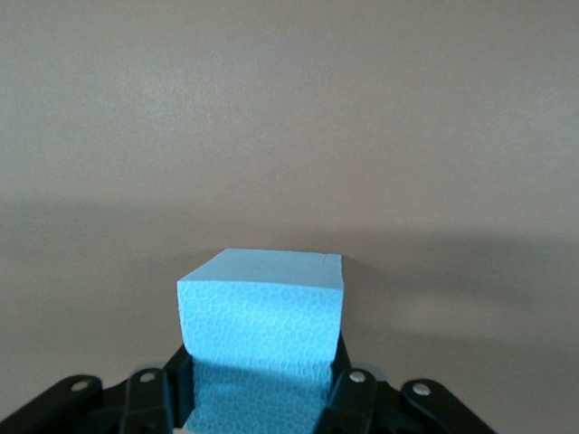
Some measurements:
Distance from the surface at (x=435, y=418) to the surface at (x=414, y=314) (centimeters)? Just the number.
9.2
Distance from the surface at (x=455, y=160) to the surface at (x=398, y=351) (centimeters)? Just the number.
10.3
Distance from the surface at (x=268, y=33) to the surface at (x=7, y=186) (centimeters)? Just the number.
16.9
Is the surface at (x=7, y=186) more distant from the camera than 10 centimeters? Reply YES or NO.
YES.
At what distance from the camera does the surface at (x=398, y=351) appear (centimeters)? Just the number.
18.6
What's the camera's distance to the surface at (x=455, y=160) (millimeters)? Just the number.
171
